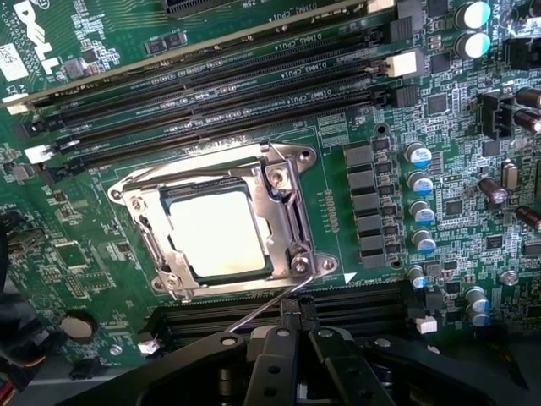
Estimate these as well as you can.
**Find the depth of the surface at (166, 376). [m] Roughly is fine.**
The camera is 0.08 m from the surface at (166, 376).

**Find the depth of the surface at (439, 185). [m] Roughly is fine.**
The camera is 0.14 m from the surface at (439, 185).

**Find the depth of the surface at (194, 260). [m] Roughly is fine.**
The camera is 0.17 m from the surface at (194, 260).

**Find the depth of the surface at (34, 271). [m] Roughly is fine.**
The camera is 0.20 m from the surface at (34, 271).

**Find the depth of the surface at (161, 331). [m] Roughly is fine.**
The camera is 0.19 m from the surface at (161, 331).

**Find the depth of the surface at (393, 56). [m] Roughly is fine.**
The camera is 0.11 m from the surface at (393, 56).

